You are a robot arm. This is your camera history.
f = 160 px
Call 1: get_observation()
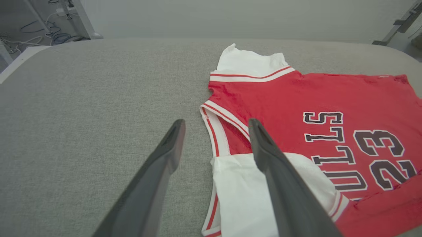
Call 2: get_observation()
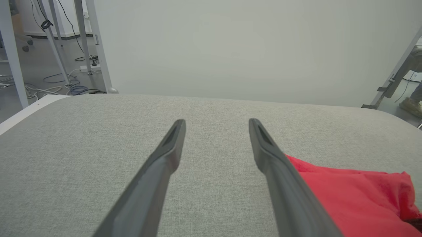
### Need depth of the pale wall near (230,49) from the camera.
Roughly 60.1 cm

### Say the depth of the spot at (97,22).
Roughly 55.1 cm

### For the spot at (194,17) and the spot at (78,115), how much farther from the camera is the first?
Roughly 21.0 cm

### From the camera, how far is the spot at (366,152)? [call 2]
Roughly 31.1 cm

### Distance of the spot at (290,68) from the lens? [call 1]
Roughly 29.6 cm

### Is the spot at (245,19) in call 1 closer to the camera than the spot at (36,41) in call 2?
Yes

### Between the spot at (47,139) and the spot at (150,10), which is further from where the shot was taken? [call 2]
The spot at (150,10)

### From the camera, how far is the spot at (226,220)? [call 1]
Roughly 15.9 cm

